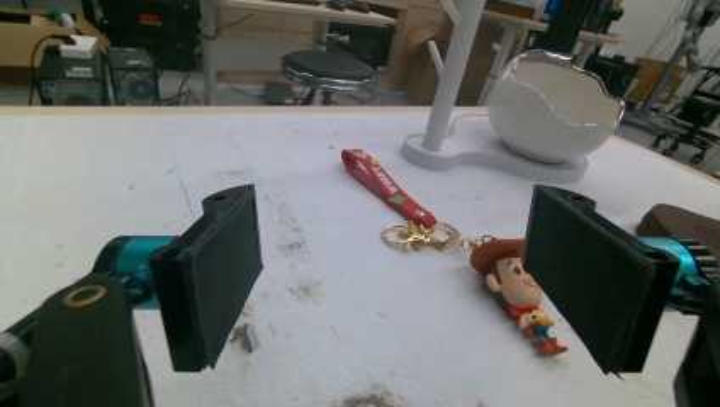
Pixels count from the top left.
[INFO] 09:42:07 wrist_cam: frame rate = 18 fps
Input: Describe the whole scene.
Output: A two-fingered gripper faces a scuffed white tabletop with a cowboy figure keychain on it. Behind the keychain are a pale stand with a post and a shiny white container with a wavy rim. The background is a cluttered room with a round stool, computer equipment and cardboard boxes.
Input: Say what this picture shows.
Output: A gripper's two dark fingers are held over a white table where a cowboy figure keychain with a red strap is lying.
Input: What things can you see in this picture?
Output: There is a cowboy figure keychain with a red strap, a white bowl-like container with a jagged rim, a pale stand with a post, a white tabletop, a round stool and two dark gripper fingers.
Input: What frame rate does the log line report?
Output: 18 fps
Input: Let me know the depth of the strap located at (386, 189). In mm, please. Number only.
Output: 305
